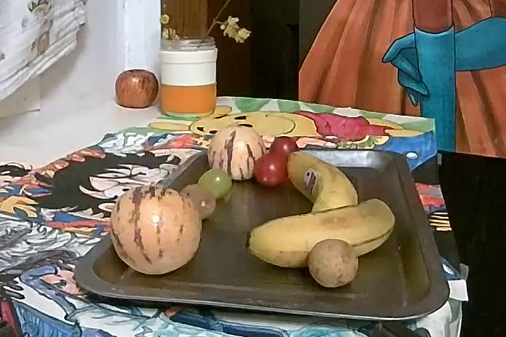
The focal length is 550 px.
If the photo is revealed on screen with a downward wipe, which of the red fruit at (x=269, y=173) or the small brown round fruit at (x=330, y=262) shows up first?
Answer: the red fruit
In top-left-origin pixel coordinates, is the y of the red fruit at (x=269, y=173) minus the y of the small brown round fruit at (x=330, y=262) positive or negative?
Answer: negative
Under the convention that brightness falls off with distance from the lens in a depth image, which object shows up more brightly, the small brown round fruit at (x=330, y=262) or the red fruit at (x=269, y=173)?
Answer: the small brown round fruit
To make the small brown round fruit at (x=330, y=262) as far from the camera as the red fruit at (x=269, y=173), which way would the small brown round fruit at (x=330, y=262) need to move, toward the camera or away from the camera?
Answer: away from the camera
